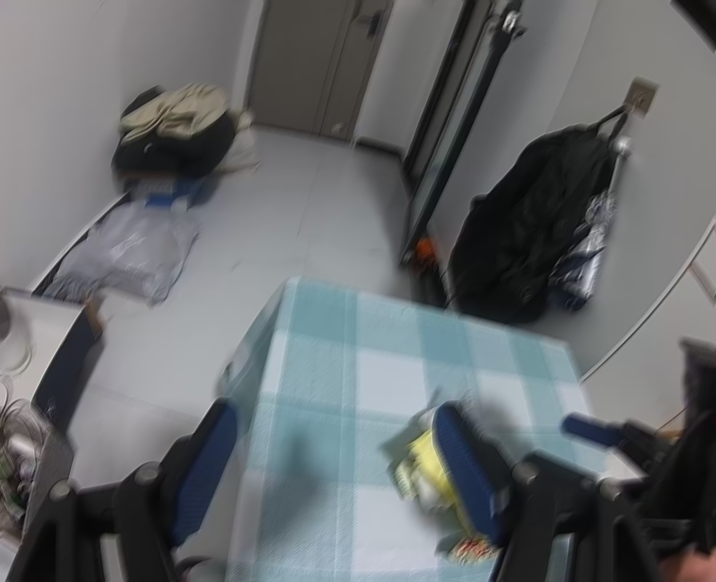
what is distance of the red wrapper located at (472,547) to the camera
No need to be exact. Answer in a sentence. The red wrapper located at (472,547) lies at roughly 19 centimeters from the camera.
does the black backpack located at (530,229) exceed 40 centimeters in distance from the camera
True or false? true
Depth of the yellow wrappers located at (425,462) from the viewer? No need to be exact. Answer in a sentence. The yellow wrappers located at (425,462) have a depth from the camera of 21 centimeters.
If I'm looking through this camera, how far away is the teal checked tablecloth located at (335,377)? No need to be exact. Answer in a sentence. Along the camera's viewing axis, the teal checked tablecloth located at (335,377) is 28 centimeters out.
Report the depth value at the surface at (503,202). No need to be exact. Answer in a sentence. The distance between the lens and the surface at (503,202) is 59 centimeters.
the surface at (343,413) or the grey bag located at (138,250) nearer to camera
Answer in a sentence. Checking the surface at (343,413) against the grey bag located at (138,250), the one with less depth is the surface at (343,413).
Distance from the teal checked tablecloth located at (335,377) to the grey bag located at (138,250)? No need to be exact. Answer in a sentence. The estimated distance from the teal checked tablecloth located at (335,377) to the grey bag located at (138,250) is 71 centimeters.
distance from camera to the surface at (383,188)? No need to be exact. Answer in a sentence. The surface at (383,188) is at a depth of 173 centimeters.
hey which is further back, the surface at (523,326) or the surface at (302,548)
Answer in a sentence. Of the surface at (523,326) and the surface at (302,548), the more distant from the viewpoint is the surface at (523,326).
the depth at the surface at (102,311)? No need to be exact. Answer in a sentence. The z-distance from the camera to the surface at (102,311) is 67 centimeters.
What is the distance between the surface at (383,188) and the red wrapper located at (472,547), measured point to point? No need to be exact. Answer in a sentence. As the crow flies, the surface at (383,188) to the red wrapper located at (472,547) is 172 centimeters.
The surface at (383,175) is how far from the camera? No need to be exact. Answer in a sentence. Judging by eye, the surface at (383,175) is 189 centimeters from the camera.
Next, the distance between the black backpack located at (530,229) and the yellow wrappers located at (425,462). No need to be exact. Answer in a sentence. Taking depth into account, the black backpack located at (530,229) and the yellow wrappers located at (425,462) are 43 centimeters apart.
